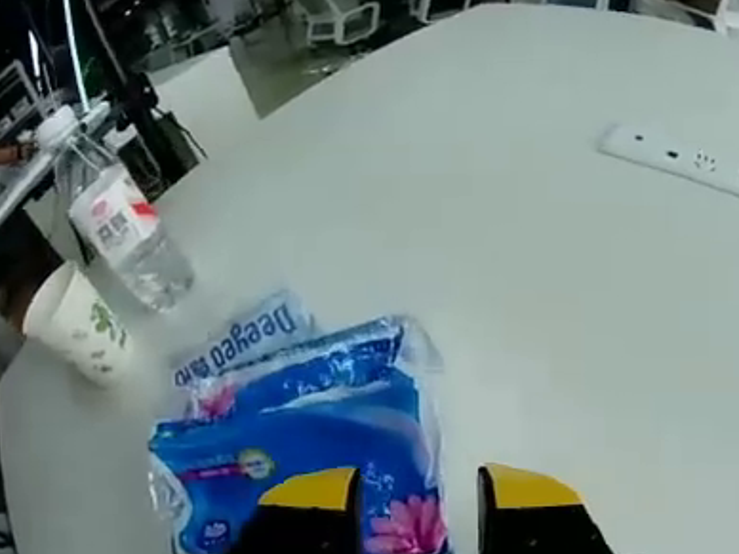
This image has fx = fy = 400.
camera range to the spot at column 160, row 52 (cm)	415.8
farther one between the spot at column 391, row 442 and the spot at column 498, row 284	spot at column 498, row 284
dist the spot at column 353, row 242 to the spot at column 498, row 284 (cm)	10.6
which farther the spot at column 353, row 242 or the spot at column 166, row 471	spot at column 353, row 242
the spot at column 221, row 42 or the spot at column 625, row 56 in front	spot at column 625, row 56
the spot at column 391, row 442 to the spot at column 221, row 42 dist (cm)	568.8
3D distance between the spot at column 160, row 52 and the spot at column 625, row 56 (cm)	556.0
